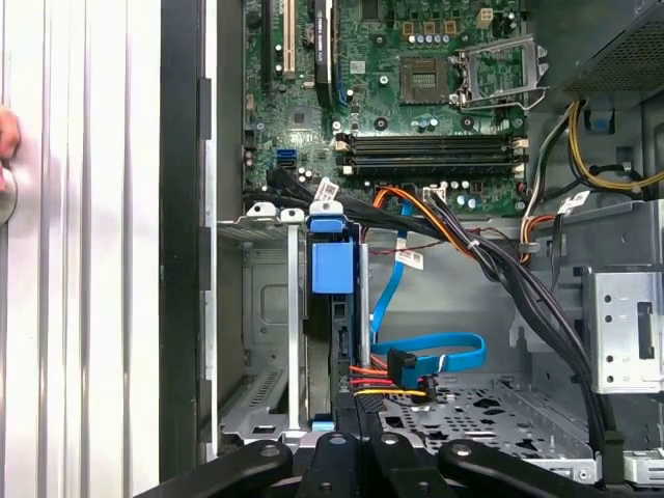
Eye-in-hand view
farther from lens, point (374, 412) or point (284, 137) = point (284, 137)
point (536, 244) camera depth (cm) = 31.8
depth separation point (420, 246) to point (63, 189) (cm) = 6.9
point (131, 315) distance from lens (cm) = 37.5
